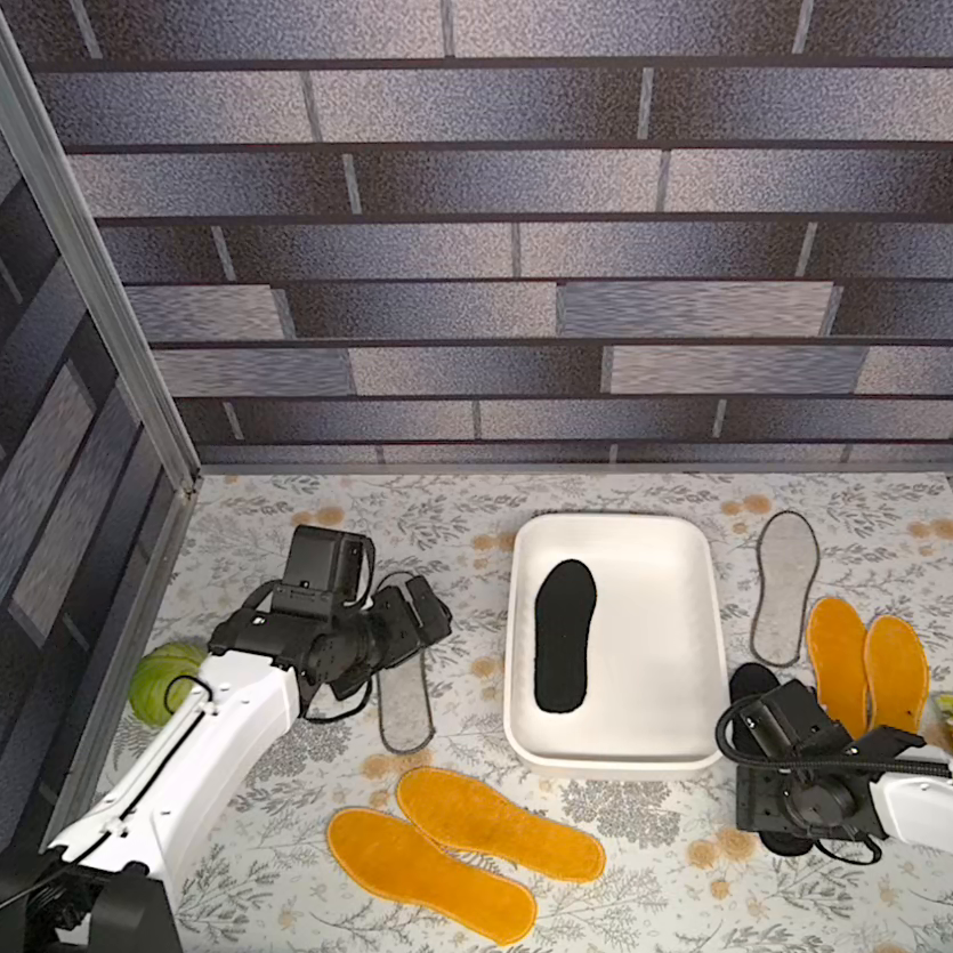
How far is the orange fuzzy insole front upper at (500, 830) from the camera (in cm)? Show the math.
Opposite edges: (397, 790), (602, 869)
True size ≈ 23.8 cm
Apparent size = √((602 − 397)² + (869 − 790)²) = 220 px
Focal length ≈ 830 px
Distance from the camera = focal length × true size / apparent size = 830 × 23.8 / 220 = 89.8 cm
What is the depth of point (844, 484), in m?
1.223
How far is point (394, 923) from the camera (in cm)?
83.5
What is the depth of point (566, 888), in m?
0.854
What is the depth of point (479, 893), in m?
0.851
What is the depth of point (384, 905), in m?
0.846
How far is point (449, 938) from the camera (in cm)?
82.4
